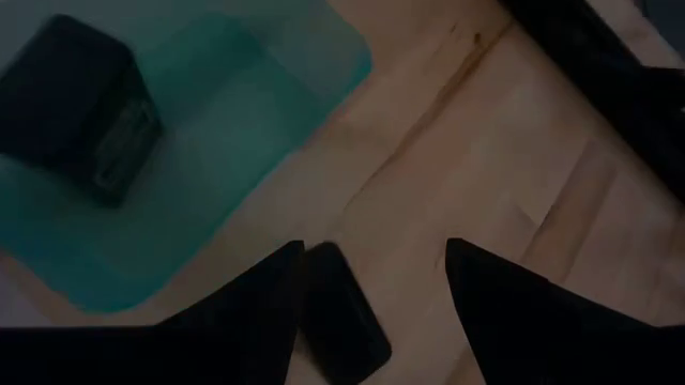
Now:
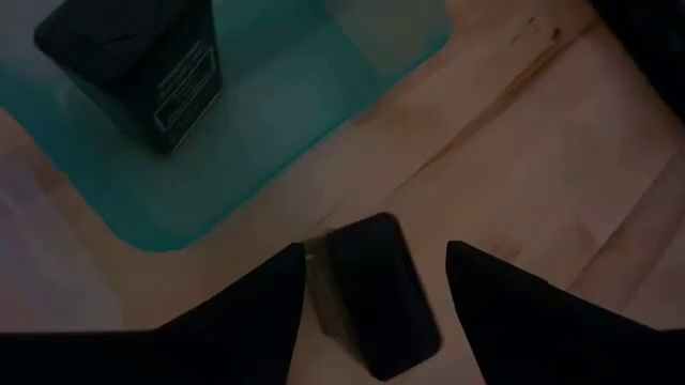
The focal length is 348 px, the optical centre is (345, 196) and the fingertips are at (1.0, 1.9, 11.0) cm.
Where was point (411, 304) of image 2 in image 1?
[362, 321]
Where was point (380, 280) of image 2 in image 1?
[332, 304]
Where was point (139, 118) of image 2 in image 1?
[80, 184]
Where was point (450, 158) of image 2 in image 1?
[394, 167]
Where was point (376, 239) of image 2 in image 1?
[324, 266]
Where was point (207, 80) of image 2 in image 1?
[146, 131]
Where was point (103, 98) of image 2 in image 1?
[45, 172]
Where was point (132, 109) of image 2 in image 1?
[73, 177]
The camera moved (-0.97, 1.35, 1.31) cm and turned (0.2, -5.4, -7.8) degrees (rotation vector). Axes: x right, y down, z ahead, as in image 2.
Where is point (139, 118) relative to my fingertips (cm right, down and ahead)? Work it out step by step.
Same point in image 1: (80, 184)
Lens distortion: small
Corrected for the turn = (80, 184) rotated by (-0.2, 5.4, 7.8) degrees = (132, 154)
Parallax in y = 154 - 118 = 36 px
Pixels from centre = 154 - 196 = -42 px
Depth = (focal length * move down - pixels from centre * move ahead) / parallax = (348 * 1.35 - (-42) * 1.31) / 36 = (469.8 - (-55.02)) / 36 = 524.82 / 36 = 14.6 cm
Right of the camera = (x - centre x) * depth / focal length = (139 - 345) * 14.6 / 348 = -8.6 cm
Down from the camera = (y - centre y) * depth / focal length = (118 - 196) * 14.6 / 348 = -3.3 cm
From the fingertips = (right, down, depth) - fingertips = (-8.6, -3.3, 14.6) - (1.0, 1.9, 11.0) = (-9.6, -5.2, 3.6) cm
If I closed now, would that point be between the fingertips? no
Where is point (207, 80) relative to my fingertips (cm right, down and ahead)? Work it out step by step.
Same point in image 1: (146, 131)
Lens distortion: small
Corrected for the turn = (146, 131) rotated by (-0.2, 5.4, 7.8) degrees = (197, 112)
Parallax in y = 112 - 80 = 32 px
Pixels from centre = 112 - 196 = -84 px
Depth = (focal length * move down - pixels from centre * move ahead) / parallax = (348 * 1.35 - (-84) * 1.31) / 32 = (469.8 - (-110.04)) / 32 = 579.84 / 32 = 18.1 cm
Right of the camera = (x - centre x) * depth / focal length = (207 - 345) * 18.1 / 348 = -7.2 cm
Down from the camera = (y - centre y) * depth / focal length = (80 - 196) * 18.1 / 348 = -6.0 cm
From the fingertips = (right, down, depth) - fingertips = (-7.2, -6.0, 18.1) - (1.0, 1.9, 11.0) = (-8.2, -7.9, 7.1) cm
If I closed now, would that point be between the fingertips? no
